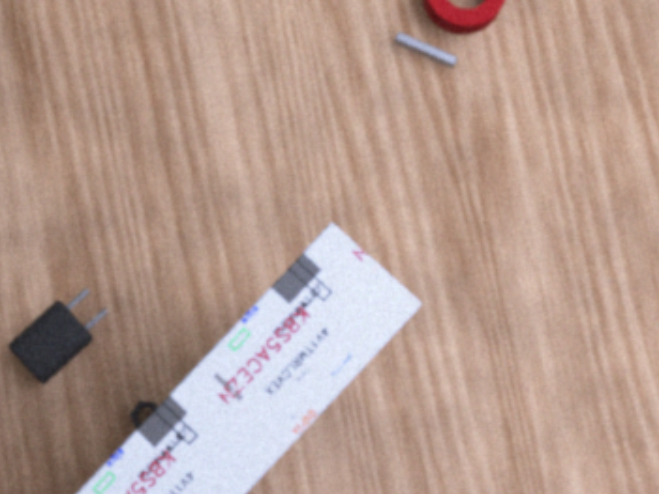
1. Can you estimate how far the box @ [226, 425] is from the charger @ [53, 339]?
30.0 centimeters
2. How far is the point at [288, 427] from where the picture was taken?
56.3 centimeters
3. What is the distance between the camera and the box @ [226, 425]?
56.2 centimeters
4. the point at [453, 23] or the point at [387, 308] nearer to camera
the point at [387, 308]
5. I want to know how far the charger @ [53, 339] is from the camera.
82.7 centimeters
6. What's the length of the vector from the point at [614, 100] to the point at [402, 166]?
15.3 centimeters
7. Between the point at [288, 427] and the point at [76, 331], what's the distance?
30.7 centimeters
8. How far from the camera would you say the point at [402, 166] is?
87.9 centimeters
